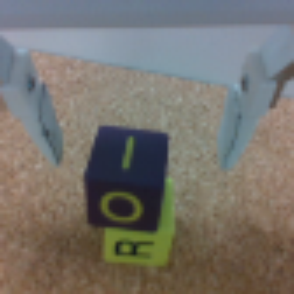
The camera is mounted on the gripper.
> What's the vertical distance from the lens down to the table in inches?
7.4 in
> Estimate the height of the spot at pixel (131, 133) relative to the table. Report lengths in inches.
2.8 in
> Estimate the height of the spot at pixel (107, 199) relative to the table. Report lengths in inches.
2.3 in
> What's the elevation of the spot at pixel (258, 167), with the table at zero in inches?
0.0 in
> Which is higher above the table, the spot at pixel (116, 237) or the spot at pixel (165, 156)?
The spot at pixel (165, 156)
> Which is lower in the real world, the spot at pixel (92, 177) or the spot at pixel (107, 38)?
The spot at pixel (107, 38)
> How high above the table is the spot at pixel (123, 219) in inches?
1.8 in
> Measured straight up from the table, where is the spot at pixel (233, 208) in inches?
0.0 in
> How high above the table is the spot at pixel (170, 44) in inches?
0.8 in
